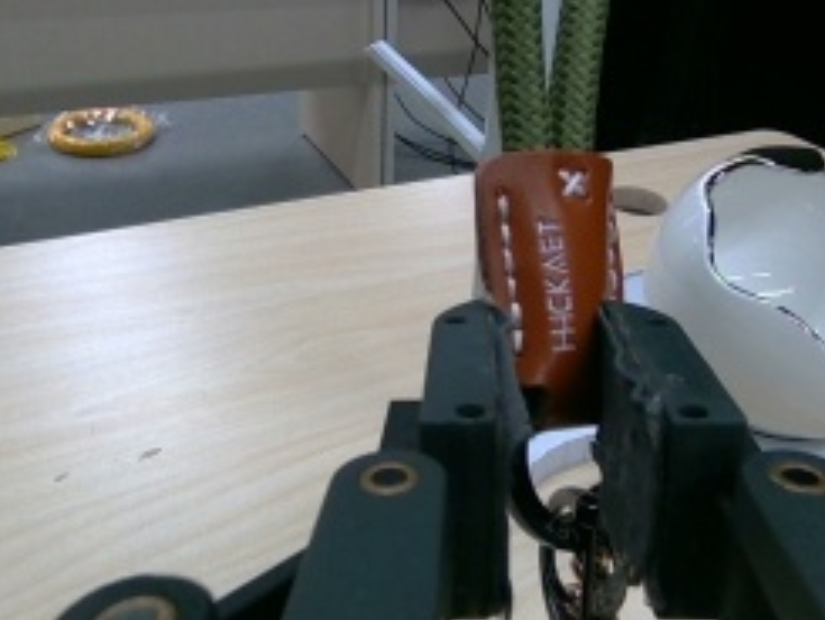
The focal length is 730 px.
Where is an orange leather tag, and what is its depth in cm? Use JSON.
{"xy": [547, 240], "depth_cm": 10.9}
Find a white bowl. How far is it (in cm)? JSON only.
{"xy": [816, 298], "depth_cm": 36.9}
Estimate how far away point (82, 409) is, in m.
0.317
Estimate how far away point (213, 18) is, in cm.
147.3
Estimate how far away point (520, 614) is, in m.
0.254
